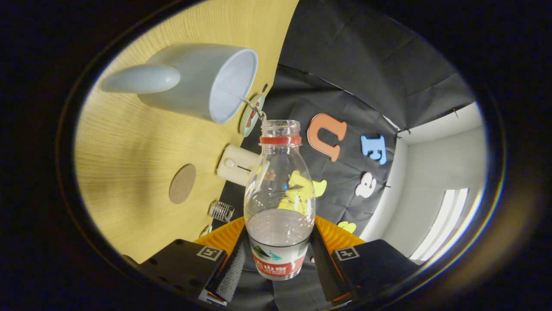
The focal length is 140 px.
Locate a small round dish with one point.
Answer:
(251, 115)

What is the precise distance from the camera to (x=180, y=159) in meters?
0.20

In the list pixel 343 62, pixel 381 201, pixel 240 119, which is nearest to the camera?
pixel 240 119

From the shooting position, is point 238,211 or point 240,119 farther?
point 238,211

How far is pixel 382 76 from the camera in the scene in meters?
0.58

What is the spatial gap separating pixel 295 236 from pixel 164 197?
22.2 cm

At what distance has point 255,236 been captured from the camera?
97mm

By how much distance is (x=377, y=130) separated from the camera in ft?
3.43

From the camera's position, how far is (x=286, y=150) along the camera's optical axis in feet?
0.33

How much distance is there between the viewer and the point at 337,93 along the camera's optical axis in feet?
2.93

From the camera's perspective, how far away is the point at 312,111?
2.835ft

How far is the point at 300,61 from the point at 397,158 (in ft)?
5.07

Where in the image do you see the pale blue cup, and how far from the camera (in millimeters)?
[202, 82], 60 millimeters

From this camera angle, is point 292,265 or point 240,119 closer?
point 292,265

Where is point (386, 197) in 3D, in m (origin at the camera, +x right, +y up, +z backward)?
(1.194, -0.472, -1.202)

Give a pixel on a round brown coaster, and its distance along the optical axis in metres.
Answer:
[182, 183], 0.224 metres

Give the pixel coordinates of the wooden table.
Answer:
(129, 146)

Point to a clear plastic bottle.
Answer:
[279,190]

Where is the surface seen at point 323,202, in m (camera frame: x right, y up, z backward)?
(0.308, -0.338, -0.933)

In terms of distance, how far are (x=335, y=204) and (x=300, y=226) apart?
3.313 feet

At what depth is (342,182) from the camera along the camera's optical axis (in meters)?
0.96

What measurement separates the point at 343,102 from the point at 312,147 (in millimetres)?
504
